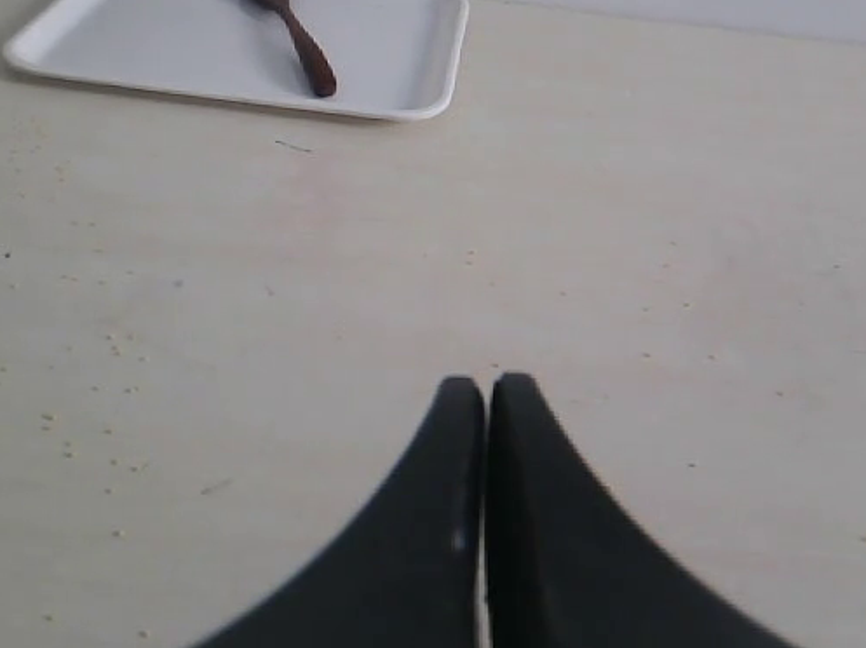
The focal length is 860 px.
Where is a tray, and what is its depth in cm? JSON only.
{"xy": [133, 35], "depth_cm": 55.1}
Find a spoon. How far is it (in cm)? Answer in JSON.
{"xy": [284, 20], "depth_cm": 57.4}
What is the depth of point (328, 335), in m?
0.365
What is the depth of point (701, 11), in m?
0.668
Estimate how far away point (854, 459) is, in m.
0.343
